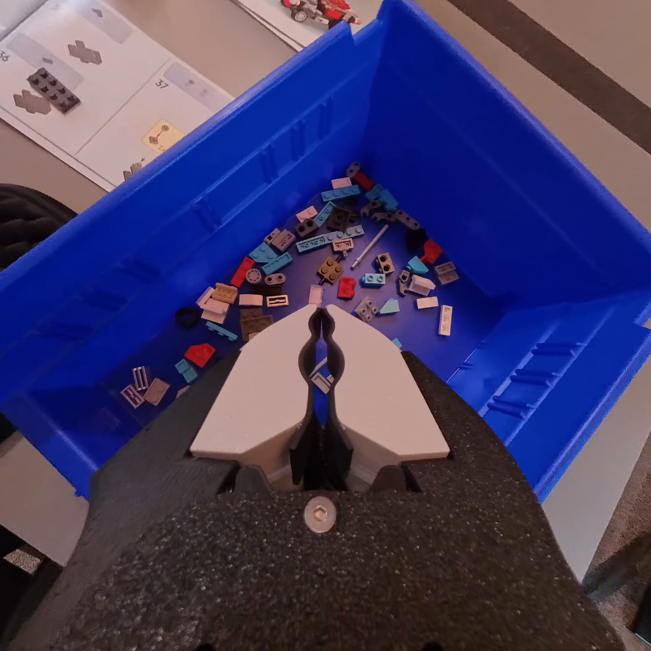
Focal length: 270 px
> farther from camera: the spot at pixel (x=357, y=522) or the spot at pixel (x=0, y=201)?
The spot at pixel (x=0, y=201).
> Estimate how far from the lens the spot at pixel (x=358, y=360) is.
9.3 cm.
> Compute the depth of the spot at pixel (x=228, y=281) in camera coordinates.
20.9 cm.
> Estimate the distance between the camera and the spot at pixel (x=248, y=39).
23.7 cm.
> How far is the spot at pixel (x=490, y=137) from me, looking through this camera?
15.1 cm.
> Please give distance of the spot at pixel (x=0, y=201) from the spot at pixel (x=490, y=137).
30.9 cm.
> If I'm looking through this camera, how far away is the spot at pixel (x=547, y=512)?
22.0 cm.
